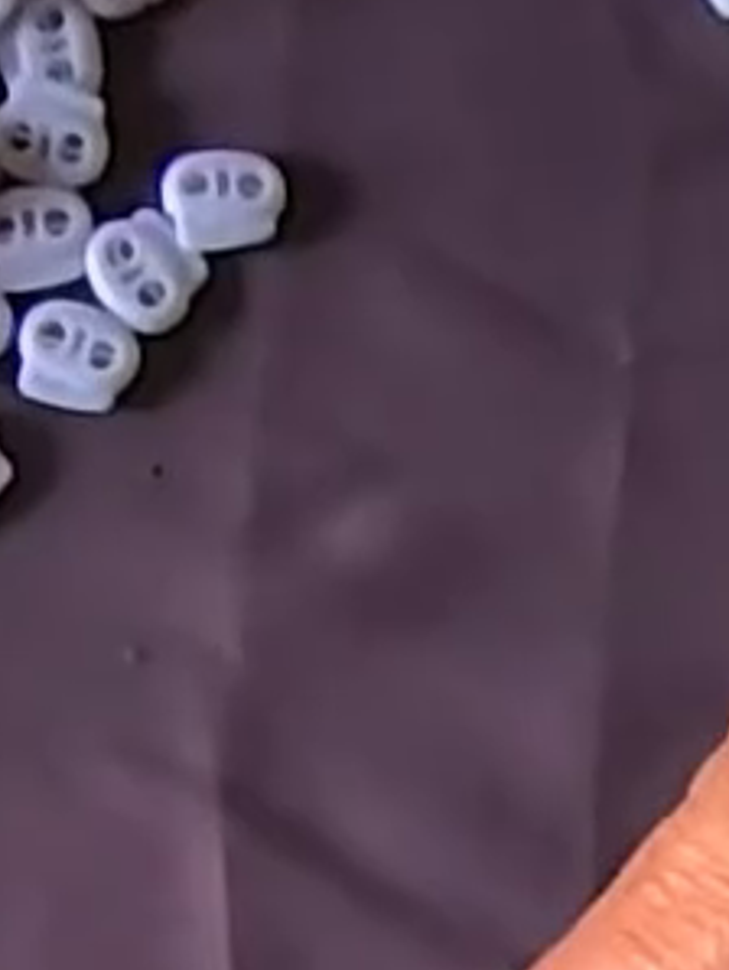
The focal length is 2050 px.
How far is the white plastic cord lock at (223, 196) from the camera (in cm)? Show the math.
Edges: (160, 199), (287, 199)
Actual size ≈ 2.3 cm
Size in the image = 287 - 160 = 127 px
Depth = focal length · actual size / size in the image = 2050 · 2.3 / 127 = 37.1 cm
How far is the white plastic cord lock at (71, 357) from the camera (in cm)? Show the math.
Edges: (17, 356), (141, 356)
Actual size ≈ 2.3 cm
Size in the image = 141 - 17 = 124 px
Depth = focal length · actual size / size in the image = 2050 · 2.3 / 124 = 38.0 cm
